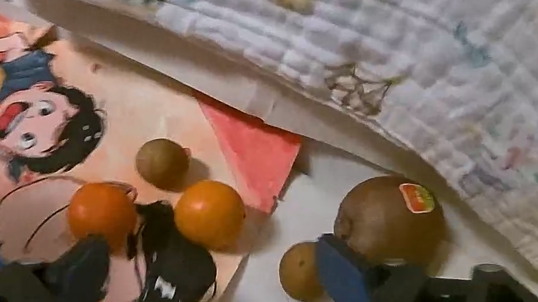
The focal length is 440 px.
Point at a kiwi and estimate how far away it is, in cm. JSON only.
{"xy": [164, 162], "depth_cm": 23.6}
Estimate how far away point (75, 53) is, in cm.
31.0
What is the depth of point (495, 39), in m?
0.15
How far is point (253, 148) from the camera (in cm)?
26.5
